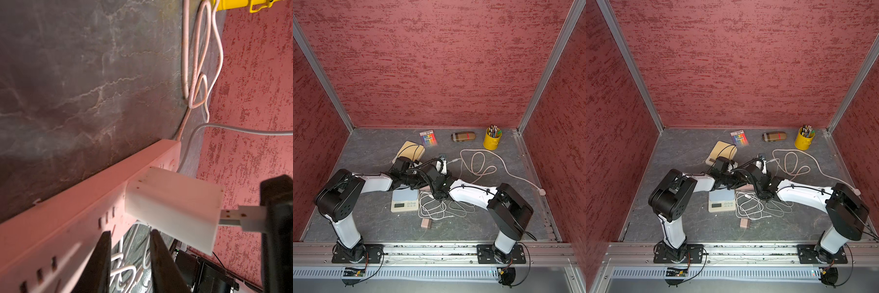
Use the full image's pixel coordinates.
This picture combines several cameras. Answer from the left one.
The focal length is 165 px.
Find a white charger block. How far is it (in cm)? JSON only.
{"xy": [172, 210], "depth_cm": 9.7}
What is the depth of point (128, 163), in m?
0.145
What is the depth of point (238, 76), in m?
0.553
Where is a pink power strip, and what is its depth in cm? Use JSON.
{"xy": [40, 228], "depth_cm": 7.3}
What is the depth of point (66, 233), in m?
0.076
